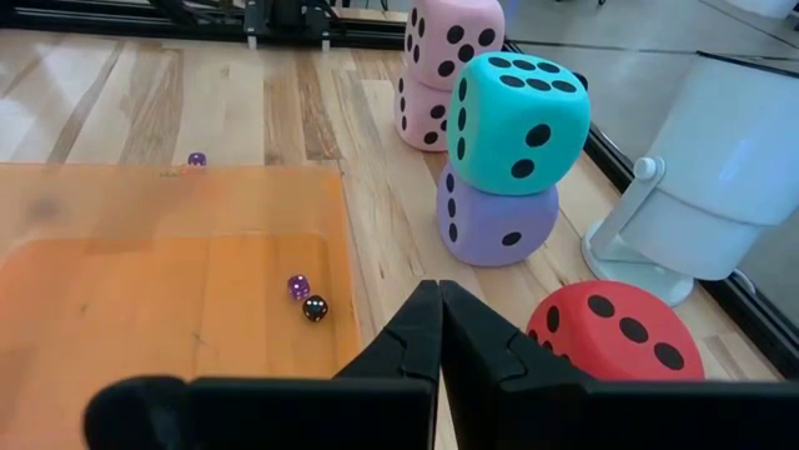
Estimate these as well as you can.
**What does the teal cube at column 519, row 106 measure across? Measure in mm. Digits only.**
98

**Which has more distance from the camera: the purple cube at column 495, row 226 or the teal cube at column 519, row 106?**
purple cube

